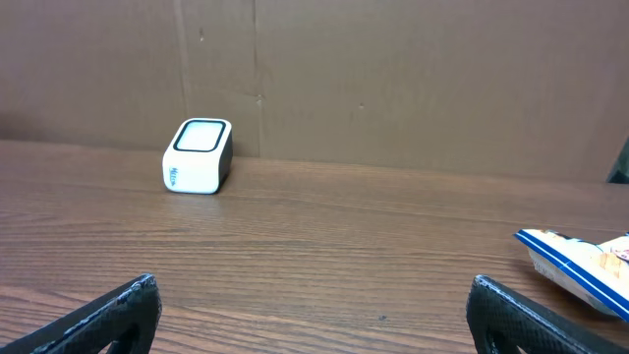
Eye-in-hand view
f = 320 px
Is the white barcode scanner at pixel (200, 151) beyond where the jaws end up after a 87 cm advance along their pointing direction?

no

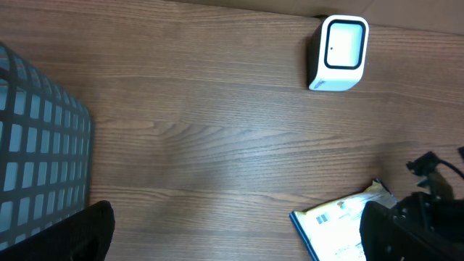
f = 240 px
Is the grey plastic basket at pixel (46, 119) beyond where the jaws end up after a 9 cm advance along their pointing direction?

yes

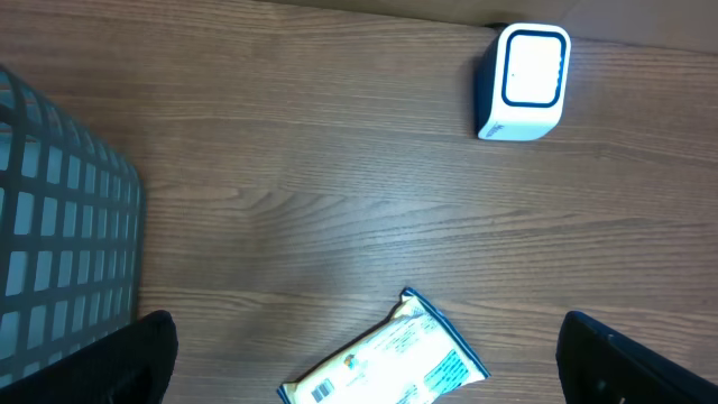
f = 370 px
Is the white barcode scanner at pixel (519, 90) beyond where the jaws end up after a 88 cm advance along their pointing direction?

no

